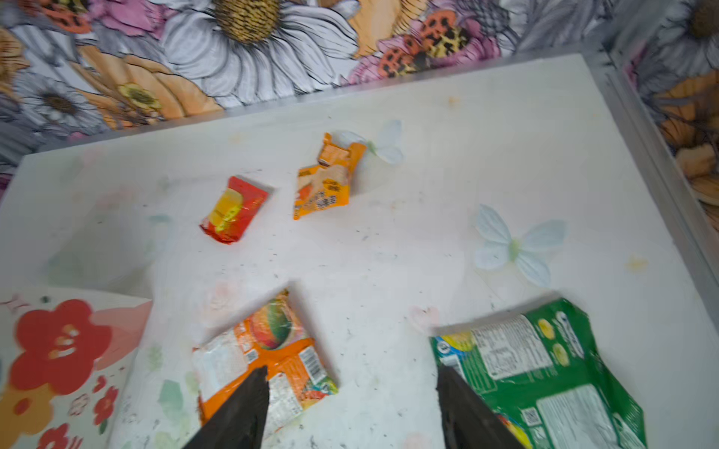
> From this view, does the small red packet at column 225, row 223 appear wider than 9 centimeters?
no
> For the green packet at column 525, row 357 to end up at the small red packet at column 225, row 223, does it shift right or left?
left
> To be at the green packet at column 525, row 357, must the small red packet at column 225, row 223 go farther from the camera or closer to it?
closer
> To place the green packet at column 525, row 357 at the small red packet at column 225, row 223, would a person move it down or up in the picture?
up
